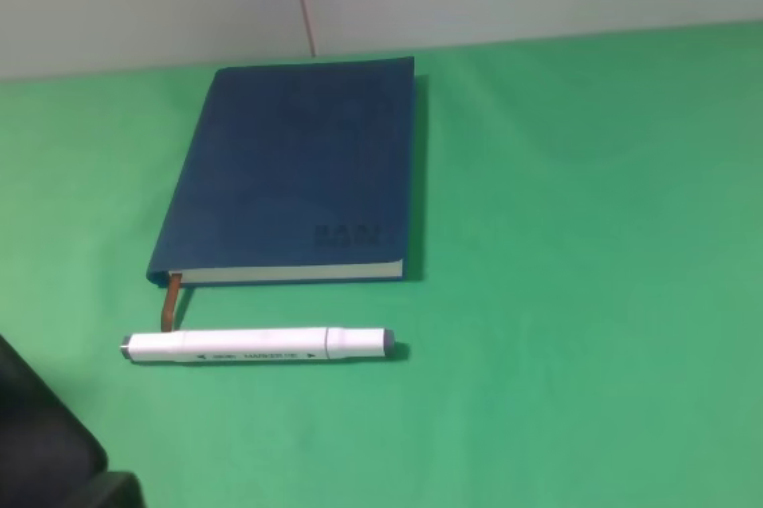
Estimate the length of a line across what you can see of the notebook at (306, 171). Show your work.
Actual span ≈ 15.8 cm
Edges: (179, 175), (410, 168)
Span in the image = sqrt((410 - 179)^2 + (175 - 168)^2) = 231 px
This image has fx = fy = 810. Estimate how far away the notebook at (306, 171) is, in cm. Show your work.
Depth = focal length * actual span / span in the image = 810 * 15.8 / 231 = 55.4 cm
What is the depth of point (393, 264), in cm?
48.2
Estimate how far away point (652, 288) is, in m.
0.47
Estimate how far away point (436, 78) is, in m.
0.64
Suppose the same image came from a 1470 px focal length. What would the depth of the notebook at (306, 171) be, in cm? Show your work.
Depth = focal length * actual span / span in the image = 1470 * 15.8 / 231 = 100.5 cm
